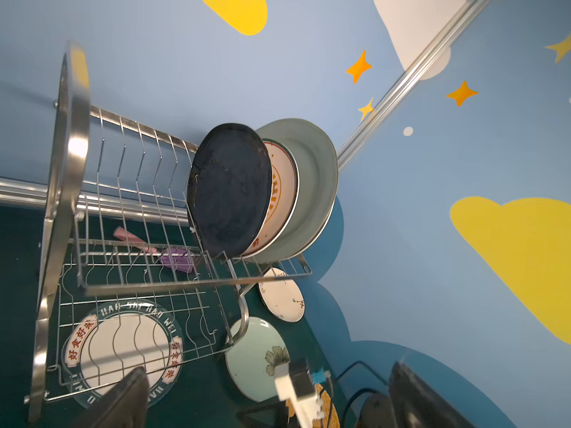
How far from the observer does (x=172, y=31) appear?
15.81 inches

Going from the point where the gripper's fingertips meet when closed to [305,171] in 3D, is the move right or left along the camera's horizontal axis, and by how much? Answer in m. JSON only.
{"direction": "right", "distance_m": 0.035}

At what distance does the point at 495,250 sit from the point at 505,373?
263mm

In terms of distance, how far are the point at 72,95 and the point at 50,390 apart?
1.347 ft

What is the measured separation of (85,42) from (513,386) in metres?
1.027

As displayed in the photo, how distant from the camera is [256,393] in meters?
0.517

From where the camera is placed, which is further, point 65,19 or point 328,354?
point 328,354

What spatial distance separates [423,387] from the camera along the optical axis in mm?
73

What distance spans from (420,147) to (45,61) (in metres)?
0.824

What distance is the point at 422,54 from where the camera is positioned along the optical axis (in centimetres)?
72.6

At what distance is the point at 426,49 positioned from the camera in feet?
2.364

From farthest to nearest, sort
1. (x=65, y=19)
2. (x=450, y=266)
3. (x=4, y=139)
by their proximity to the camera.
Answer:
1. (x=450, y=266)
2. (x=4, y=139)
3. (x=65, y=19)

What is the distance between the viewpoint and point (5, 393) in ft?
0.943

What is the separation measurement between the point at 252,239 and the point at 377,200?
593mm

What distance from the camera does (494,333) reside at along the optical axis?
57.8 centimetres

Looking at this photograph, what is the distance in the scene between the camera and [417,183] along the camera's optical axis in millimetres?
718

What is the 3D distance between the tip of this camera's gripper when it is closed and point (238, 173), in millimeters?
273

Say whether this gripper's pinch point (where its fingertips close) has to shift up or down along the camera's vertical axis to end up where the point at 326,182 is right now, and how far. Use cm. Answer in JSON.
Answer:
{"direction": "up", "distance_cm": 9.6}

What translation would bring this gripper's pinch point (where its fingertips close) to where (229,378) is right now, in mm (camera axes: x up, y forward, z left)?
(-289, 418, 121)

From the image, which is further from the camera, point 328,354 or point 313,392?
point 328,354

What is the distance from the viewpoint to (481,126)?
25.57 inches

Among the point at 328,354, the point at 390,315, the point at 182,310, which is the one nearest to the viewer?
the point at 182,310

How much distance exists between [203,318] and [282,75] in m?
0.557

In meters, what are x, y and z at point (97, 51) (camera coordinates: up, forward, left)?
(0.232, 0.370, 0.290)

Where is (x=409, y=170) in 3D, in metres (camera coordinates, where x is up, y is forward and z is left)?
(0.112, 0.736, -0.357)

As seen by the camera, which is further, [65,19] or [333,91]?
[333,91]

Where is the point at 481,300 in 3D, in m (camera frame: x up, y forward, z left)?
(-0.198, 0.600, -0.472)
